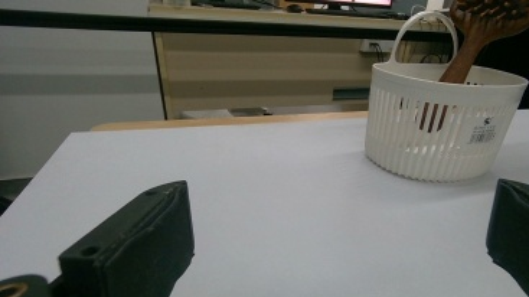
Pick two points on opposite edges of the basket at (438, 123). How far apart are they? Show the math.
Actual size ≈ 14.7 cm
Edges: (371, 73), (506, 132)
Apparent size = √((506 - 371)² + (132 - 73)²) = 147 px
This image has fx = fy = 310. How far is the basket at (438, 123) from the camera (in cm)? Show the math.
Depth = focal length × actual size / apparent size = 310 × 14.7 / 147 = 31.0 cm
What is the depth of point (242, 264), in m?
0.21
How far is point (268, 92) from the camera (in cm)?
149.7
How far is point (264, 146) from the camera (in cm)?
37.9
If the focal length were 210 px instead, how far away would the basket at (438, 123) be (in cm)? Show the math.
Depth = focal length × actual size / apparent size = 210 × 14.7 / 147 = 21.0 cm
